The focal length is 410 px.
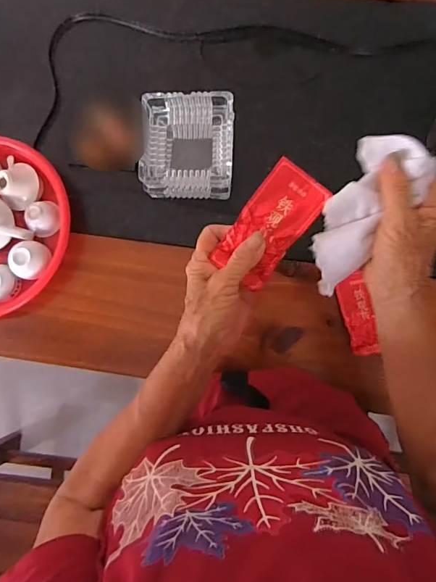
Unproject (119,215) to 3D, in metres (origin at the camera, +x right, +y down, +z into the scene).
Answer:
(-0.145, -0.111, 0.607)

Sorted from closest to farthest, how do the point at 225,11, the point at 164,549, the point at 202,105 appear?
1. the point at 164,549
2. the point at 202,105
3. the point at 225,11

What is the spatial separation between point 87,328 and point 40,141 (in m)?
0.29

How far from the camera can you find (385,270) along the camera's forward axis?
0.34 metres

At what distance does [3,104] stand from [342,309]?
0.59 meters

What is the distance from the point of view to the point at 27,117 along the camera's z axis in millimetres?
626

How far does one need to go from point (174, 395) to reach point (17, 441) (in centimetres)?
114.6

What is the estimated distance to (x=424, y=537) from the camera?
255mm

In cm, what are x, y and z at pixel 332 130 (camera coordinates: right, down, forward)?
(16.4, -23.1, 59.1)

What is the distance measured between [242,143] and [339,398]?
0.38 meters

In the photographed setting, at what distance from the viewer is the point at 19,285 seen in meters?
0.59

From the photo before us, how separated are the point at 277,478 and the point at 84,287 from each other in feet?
1.34

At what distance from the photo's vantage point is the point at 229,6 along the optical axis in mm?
614

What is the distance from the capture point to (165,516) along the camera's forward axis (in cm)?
27.3

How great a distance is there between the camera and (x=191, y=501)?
0.931 ft

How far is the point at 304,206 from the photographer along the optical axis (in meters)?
0.37

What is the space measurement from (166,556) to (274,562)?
0.06 m

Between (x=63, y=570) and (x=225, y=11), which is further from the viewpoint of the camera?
(x=225, y=11)

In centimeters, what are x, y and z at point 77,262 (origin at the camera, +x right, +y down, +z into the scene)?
(-20.7, -4.2, 61.1)

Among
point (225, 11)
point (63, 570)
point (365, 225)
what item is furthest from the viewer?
point (225, 11)

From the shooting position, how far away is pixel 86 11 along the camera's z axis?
624mm

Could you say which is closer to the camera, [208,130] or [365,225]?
[365,225]

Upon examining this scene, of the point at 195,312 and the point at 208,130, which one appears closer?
the point at 195,312
